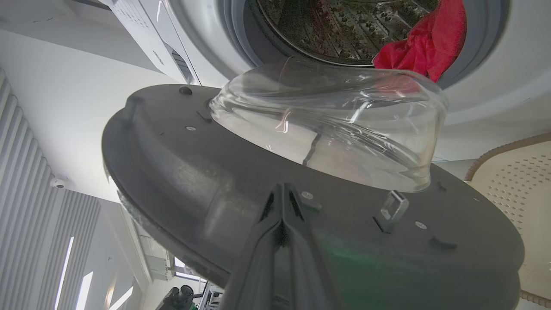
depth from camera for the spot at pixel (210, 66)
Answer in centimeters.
The spot at pixel (210, 66) sits about 35.0 cm away.
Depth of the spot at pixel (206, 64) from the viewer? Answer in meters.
Estimated at 0.347 m.
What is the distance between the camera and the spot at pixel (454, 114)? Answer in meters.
Close to 0.320 m.
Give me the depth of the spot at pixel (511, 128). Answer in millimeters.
Estimated at 297 mm.
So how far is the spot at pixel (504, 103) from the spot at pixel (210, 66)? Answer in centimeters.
Looks like 42.4 cm.
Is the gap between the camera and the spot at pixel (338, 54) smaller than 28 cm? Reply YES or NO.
NO.
